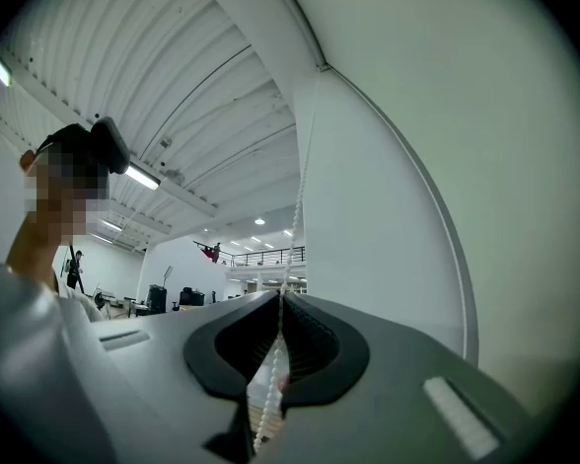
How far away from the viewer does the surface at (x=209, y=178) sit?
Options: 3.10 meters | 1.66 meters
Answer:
1.66 meters
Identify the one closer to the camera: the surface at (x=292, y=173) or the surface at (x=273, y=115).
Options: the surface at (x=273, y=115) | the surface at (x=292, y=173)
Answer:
the surface at (x=273, y=115)
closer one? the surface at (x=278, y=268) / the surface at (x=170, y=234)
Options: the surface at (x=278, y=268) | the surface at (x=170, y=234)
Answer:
the surface at (x=170, y=234)
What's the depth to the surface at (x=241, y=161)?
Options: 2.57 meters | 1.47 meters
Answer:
1.47 meters
